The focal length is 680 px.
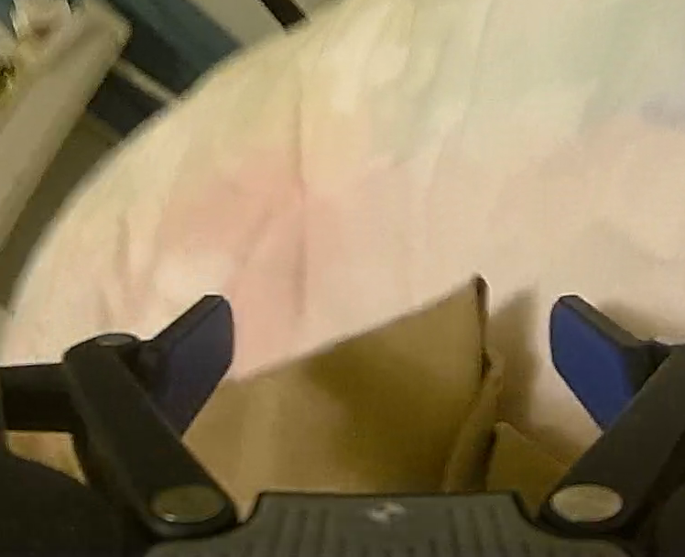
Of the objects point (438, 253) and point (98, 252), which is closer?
point (438, 253)

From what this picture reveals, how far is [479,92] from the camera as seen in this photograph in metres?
0.26

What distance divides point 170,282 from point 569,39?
22.6cm

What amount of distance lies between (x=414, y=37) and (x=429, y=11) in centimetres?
1.6

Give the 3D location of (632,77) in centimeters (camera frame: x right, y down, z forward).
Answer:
(9.3, -6.2, 19.7)

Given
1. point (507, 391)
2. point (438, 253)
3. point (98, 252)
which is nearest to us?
point (507, 391)

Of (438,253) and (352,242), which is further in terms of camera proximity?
(352,242)

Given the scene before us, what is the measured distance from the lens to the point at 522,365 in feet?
0.59

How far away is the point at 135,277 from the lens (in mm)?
416

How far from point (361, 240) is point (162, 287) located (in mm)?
129

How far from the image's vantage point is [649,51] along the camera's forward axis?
195mm

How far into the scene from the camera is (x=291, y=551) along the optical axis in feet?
0.19

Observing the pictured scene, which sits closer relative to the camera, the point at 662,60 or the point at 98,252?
the point at 662,60

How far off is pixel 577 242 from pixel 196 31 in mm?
1823

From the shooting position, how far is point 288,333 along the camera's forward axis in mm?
278

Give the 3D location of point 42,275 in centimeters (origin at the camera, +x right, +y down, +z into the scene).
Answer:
(-26.6, 0.6, 56.7)

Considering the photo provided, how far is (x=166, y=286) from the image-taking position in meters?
0.34

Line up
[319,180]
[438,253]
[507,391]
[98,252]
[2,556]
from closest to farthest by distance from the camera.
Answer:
1. [2,556]
2. [507,391]
3. [438,253]
4. [319,180]
5. [98,252]

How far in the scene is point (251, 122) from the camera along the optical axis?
388mm

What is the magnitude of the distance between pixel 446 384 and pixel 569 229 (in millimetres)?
61

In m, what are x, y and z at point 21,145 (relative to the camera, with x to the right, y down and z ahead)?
(-0.716, -0.267, 1.375)

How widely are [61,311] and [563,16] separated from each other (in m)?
0.40

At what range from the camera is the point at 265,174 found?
350 millimetres
